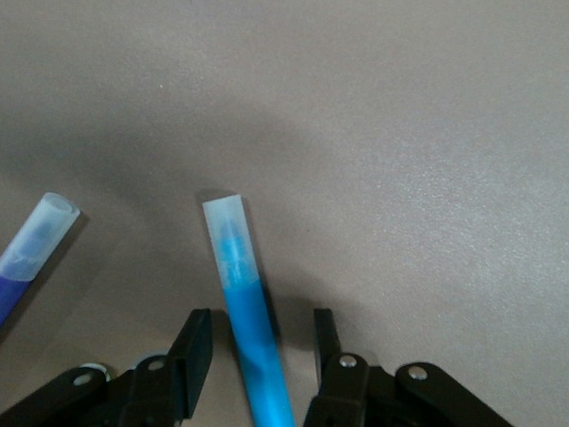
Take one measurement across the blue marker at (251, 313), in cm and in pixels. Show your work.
Real span ~ 1.4 cm
Edges: (231, 318), (266, 310)
Apparent span = sqrt((266 - 231)**2 + (318 - 310)**2) = 36 px
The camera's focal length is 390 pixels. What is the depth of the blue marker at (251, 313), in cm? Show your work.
Depth = focal length * real span / apparent span = 390 * 1.4 / 36 = 15.2 cm
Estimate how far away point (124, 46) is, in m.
0.158
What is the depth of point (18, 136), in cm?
16.2
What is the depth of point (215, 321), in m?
0.159
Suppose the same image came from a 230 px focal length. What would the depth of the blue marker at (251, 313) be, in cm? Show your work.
Depth = focal length * real span / apparent span = 230 * 1.4 / 36 = 8.9 cm
